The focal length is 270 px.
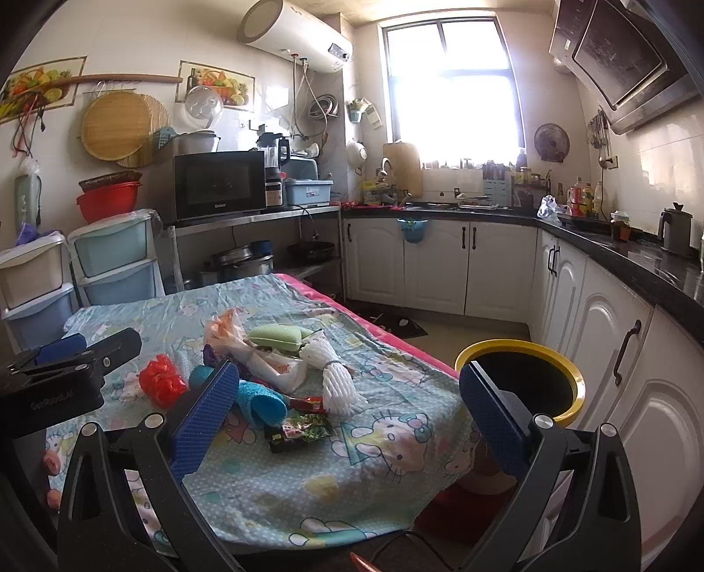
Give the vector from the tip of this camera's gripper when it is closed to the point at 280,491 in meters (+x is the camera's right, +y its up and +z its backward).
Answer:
(-0.066, -0.153, -0.064)

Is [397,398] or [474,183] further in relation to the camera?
[474,183]

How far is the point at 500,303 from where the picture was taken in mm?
1454

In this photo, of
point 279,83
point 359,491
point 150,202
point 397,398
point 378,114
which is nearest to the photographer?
point 359,491

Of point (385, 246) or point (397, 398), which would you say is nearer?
point (397, 398)

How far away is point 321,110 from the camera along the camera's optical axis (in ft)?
5.595

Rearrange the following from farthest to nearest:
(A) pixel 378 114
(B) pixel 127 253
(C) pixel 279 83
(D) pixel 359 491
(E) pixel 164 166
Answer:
(A) pixel 378 114 > (C) pixel 279 83 > (E) pixel 164 166 > (B) pixel 127 253 > (D) pixel 359 491

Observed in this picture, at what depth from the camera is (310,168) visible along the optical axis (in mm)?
1733

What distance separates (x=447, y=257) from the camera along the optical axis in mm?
1537

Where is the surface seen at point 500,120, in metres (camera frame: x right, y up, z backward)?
(1.184, 1.322, -1.573)

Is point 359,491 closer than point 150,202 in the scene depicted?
Yes

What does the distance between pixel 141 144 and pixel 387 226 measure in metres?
1.490

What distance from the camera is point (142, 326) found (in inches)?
20.80

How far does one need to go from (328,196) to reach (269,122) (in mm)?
695

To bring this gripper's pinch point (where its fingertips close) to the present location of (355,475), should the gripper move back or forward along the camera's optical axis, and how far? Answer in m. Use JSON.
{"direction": "forward", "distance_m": 0.088}

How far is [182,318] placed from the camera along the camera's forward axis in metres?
0.584

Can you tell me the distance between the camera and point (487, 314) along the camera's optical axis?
1517 millimetres

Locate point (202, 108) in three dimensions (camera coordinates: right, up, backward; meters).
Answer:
(-0.812, 0.989, -1.072)

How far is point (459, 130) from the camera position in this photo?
1.768m

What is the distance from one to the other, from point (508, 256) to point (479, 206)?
406mm

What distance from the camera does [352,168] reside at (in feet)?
6.613

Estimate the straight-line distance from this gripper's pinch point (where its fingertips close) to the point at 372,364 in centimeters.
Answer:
29.4

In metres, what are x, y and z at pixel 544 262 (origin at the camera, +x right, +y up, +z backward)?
(0.954, 0.127, -1.070)

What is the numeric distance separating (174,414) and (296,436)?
21.4cm

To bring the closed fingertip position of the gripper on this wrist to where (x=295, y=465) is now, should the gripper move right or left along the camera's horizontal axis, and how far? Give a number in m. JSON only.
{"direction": "left", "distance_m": 0.057}

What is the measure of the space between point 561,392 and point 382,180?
1.732 m

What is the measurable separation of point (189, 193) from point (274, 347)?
0.822 meters
